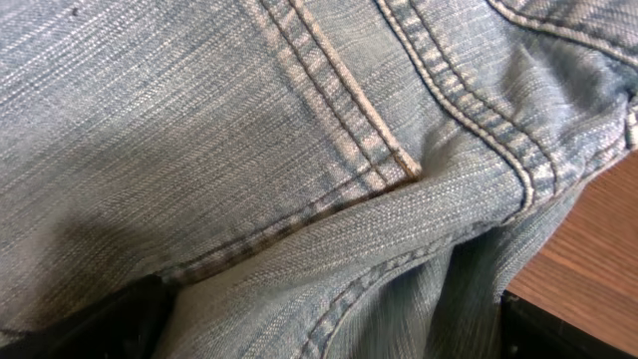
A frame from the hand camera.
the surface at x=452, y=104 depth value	10.8 cm.
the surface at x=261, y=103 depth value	10.0 cm.
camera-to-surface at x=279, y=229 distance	9.4 cm.
